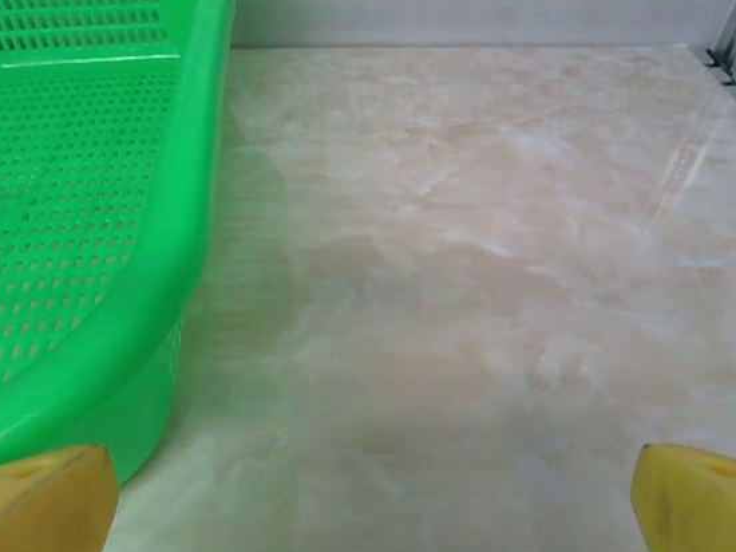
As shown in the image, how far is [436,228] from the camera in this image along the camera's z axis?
0.258 meters

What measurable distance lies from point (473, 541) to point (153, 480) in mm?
106

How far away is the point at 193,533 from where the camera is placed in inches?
6.45

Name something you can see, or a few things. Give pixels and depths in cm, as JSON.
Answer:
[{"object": "green basket", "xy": [66, 200], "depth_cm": 26.4}]

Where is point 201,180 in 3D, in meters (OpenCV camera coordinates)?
(-0.040, -0.023, 0.126)

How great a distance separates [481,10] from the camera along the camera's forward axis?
1.350 ft

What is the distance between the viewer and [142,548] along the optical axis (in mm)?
161

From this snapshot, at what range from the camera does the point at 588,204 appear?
272mm

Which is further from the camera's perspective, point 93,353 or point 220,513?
point 220,513

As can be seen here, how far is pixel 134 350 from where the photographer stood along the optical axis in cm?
9.9

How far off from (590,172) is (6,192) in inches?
12.24

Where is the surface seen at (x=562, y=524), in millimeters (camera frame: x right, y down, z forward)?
(62, 79, 165)

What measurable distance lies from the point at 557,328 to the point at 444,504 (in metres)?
0.088

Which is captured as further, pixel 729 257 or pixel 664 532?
pixel 729 257

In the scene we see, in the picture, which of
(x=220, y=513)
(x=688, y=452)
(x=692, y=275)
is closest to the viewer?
(x=688, y=452)

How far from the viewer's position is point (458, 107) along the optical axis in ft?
1.096

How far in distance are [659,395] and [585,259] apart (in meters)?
0.072

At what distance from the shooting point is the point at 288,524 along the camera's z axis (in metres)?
0.166
